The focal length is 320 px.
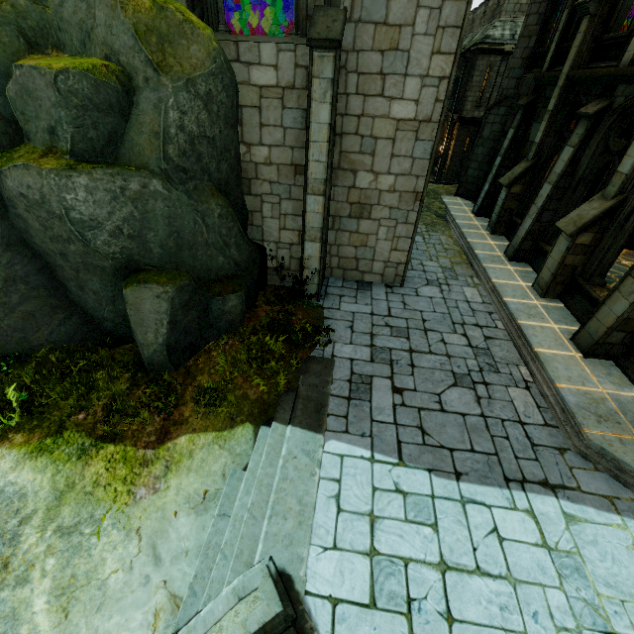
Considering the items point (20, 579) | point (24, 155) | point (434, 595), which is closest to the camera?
point (434, 595)

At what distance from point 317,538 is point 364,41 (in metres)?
9.60

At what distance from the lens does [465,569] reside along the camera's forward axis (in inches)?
169

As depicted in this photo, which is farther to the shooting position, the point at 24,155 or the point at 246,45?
the point at 246,45

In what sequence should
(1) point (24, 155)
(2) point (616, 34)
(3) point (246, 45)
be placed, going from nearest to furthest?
(1) point (24, 155), (3) point (246, 45), (2) point (616, 34)

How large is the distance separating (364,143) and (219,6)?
14.3 ft

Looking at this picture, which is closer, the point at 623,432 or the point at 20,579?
the point at 20,579

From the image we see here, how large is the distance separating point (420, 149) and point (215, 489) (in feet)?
29.0

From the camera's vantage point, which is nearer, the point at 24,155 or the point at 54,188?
the point at 54,188

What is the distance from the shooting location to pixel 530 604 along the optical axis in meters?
4.02

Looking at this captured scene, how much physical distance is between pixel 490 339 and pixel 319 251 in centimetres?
509

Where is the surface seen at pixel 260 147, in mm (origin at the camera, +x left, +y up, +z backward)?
(1430, 4267, -7961)

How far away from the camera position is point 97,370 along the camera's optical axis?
684 centimetres

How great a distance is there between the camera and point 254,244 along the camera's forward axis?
829cm

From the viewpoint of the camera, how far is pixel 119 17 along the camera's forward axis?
517 cm

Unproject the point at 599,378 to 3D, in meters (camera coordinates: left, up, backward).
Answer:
(-6.16, -1.35, -6.90)

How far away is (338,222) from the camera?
9.42 meters

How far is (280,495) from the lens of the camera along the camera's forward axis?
16.2 feet

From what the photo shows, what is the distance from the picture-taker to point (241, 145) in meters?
7.99

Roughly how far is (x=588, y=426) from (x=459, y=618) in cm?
421

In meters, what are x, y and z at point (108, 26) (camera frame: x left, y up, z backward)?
(3.47, 4.84, -5.28)

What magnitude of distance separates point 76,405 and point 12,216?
3.69 meters

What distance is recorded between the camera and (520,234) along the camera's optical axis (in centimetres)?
1117
